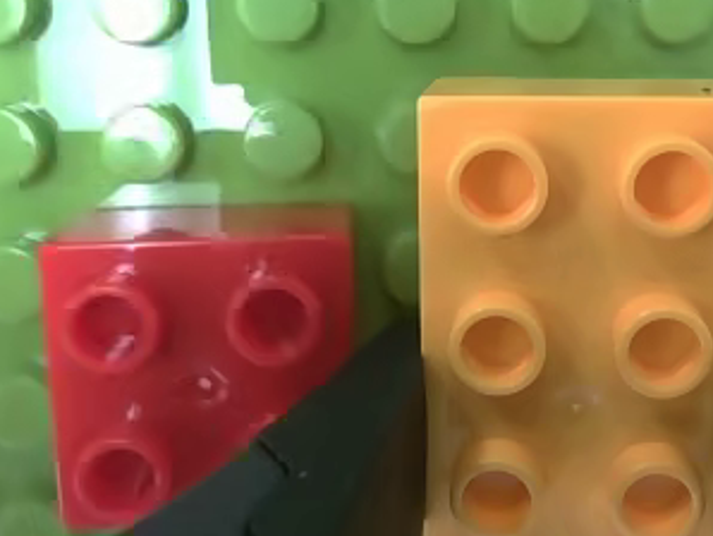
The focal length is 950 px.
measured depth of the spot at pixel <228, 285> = 10.3 centimeters
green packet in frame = no
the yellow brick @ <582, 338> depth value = 9.5 centimeters
